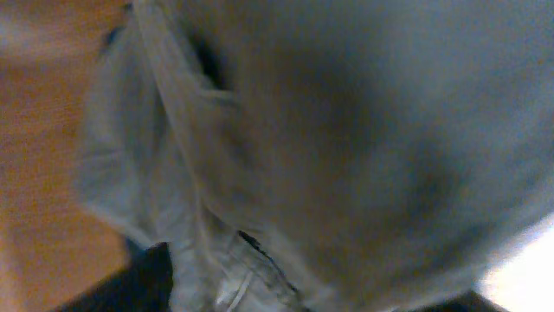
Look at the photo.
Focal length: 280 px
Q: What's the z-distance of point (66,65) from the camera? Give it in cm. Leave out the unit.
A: 29.9
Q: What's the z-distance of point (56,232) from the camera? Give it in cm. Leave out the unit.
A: 32.2
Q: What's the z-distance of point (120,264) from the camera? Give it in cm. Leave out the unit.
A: 30.4
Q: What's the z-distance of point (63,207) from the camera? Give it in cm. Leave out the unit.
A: 31.6
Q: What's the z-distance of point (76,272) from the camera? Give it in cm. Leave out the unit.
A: 32.0
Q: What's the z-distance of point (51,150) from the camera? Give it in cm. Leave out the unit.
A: 31.3
